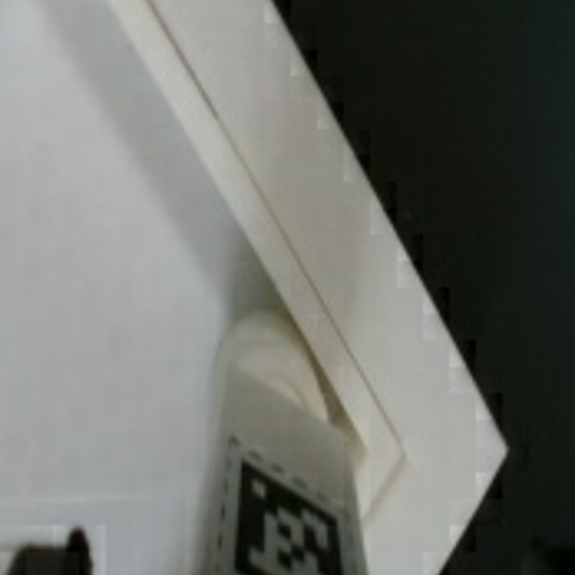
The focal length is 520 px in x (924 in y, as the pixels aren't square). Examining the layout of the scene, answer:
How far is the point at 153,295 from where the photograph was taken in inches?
6.14

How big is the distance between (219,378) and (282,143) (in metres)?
0.042

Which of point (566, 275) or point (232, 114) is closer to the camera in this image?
point (232, 114)

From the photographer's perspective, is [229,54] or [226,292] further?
[226,292]

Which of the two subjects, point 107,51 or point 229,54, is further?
point 107,51

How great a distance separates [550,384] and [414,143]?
0.216 ft

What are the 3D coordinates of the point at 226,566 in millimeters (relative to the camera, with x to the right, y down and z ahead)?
(-10, 25, 83)

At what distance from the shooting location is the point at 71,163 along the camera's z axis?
0.150 meters

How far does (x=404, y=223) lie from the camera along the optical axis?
165 millimetres

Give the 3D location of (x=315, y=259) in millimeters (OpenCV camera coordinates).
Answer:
(7, -4, 135)

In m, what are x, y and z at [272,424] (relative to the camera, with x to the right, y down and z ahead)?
(-0.003, 0.017, 0.115)

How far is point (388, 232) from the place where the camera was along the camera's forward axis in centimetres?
13.6

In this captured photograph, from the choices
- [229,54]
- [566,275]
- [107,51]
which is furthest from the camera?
[566,275]

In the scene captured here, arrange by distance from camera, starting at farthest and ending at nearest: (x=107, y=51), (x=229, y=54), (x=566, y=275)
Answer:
(x=566, y=275), (x=107, y=51), (x=229, y=54)

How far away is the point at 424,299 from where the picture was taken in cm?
14.0

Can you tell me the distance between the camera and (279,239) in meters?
0.133

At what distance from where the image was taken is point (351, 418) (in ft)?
0.461

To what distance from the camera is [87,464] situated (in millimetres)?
158

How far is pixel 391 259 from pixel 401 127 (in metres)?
0.035

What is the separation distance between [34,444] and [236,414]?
0.080 metres

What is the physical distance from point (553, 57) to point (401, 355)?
7.6 cm

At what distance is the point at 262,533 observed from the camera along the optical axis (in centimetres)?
9.2

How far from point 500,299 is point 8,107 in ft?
0.503
